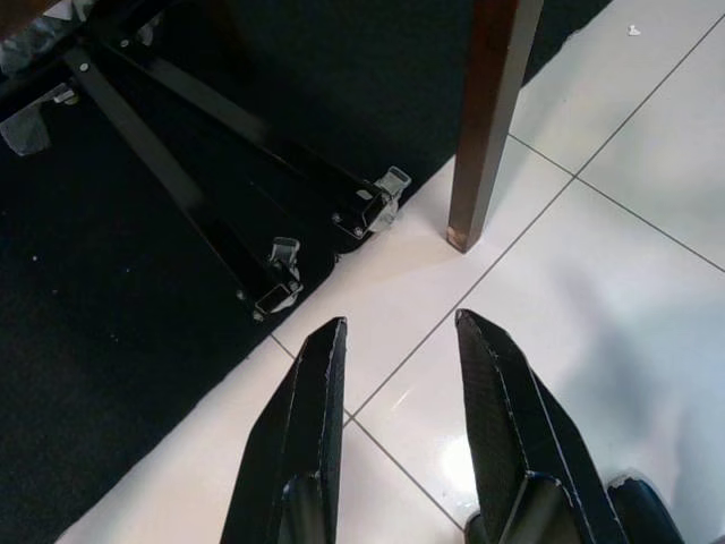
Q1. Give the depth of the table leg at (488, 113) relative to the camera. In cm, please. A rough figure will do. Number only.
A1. 46

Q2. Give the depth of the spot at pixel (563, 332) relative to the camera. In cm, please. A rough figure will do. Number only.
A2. 70

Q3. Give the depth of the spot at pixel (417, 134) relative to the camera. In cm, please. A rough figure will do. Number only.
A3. 84

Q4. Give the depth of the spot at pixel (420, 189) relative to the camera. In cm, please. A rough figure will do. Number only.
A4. 81

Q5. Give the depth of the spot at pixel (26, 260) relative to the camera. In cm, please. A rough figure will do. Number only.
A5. 84

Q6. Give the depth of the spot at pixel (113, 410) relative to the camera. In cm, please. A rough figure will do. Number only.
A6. 72

